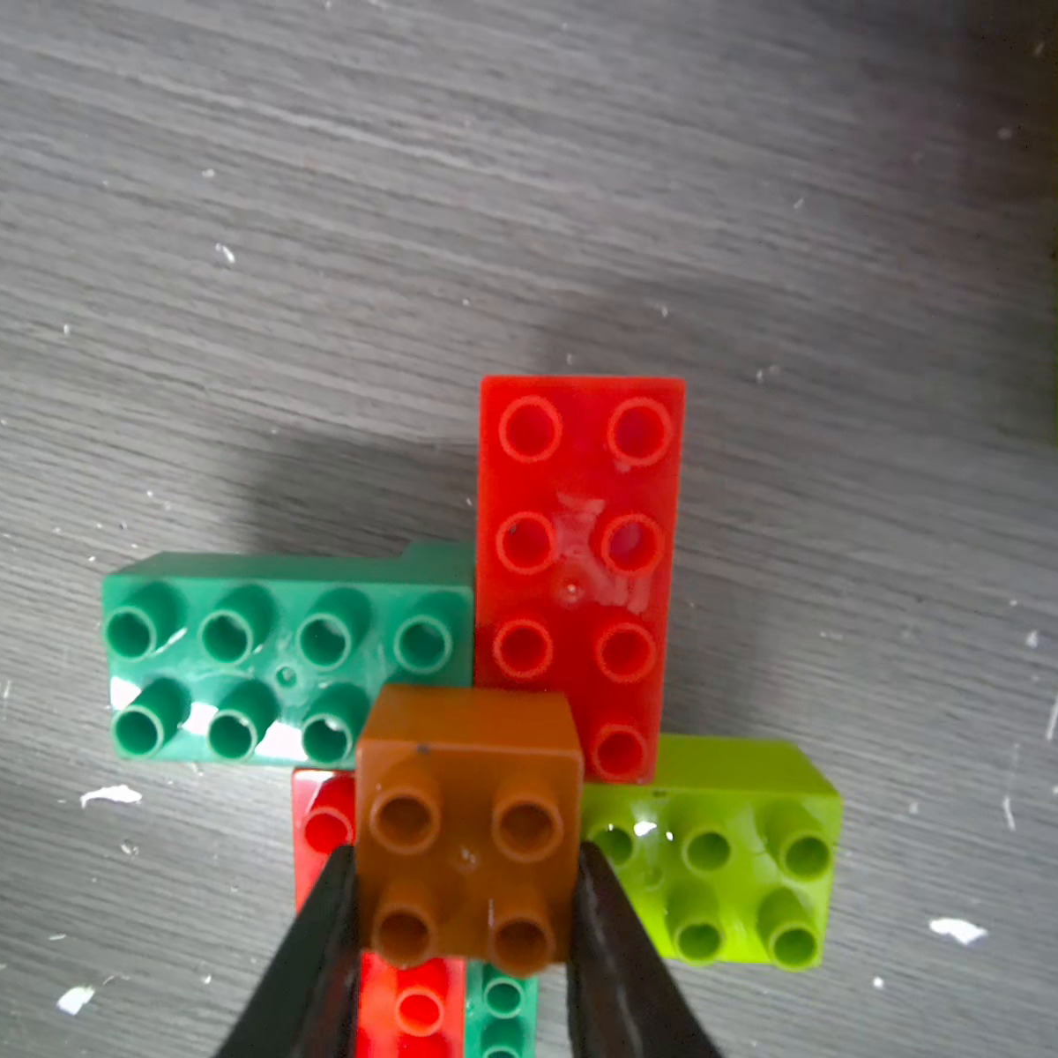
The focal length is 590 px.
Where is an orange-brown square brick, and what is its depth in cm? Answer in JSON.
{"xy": [469, 762], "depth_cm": 8.1}
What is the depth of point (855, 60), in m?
0.114
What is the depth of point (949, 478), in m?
0.125
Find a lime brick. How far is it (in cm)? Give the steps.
Location: (716, 843)
Edge pixels: (595, 842), (834, 859)
Apparent size = sqrt((834 - 595)^2 + (859 - 842)^2) = 240 px
Real size ≈ 4.1 cm
Distance from the camera = focal length * real size / apparent size = 590 * 4.1 / 240 = 10.1 cm
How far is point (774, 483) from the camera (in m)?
0.128
